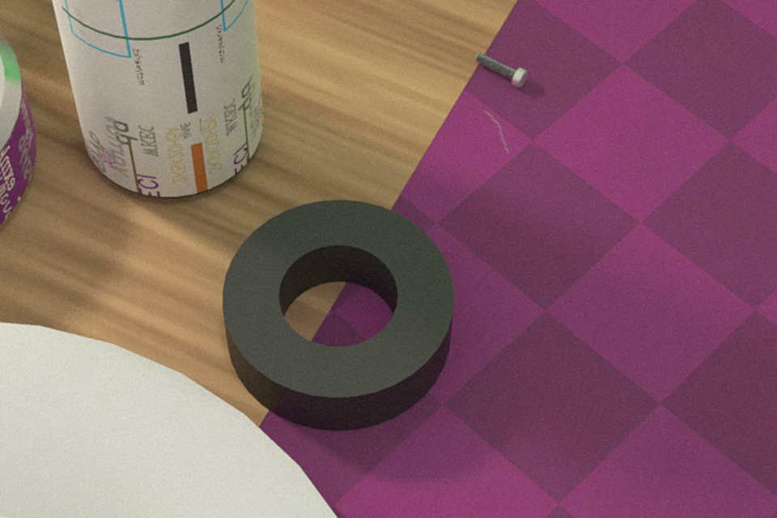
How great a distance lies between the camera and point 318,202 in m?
0.482

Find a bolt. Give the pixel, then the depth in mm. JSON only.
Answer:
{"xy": [503, 70], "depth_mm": 527}

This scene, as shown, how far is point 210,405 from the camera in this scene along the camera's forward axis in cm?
45.3

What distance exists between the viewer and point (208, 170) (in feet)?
1.618

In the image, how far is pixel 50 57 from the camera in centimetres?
53.3

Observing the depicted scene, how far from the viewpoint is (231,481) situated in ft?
1.452

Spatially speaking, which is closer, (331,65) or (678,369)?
(678,369)

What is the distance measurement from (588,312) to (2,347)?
6.34 inches

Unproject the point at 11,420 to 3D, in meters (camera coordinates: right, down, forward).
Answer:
(-0.098, 0.042, 0.453)

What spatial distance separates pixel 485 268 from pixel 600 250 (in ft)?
0.112

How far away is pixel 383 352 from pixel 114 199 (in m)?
0.101

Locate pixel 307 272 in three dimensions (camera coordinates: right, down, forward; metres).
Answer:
(-0.023, 0.004, 0.481)

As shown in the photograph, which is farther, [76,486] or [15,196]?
[15,196]

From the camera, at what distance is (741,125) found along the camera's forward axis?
522mm

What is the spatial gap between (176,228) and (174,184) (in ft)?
0.045

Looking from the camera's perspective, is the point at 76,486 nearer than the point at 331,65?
Yes

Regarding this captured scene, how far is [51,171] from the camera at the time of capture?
509mm

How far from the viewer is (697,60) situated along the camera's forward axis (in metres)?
0.536
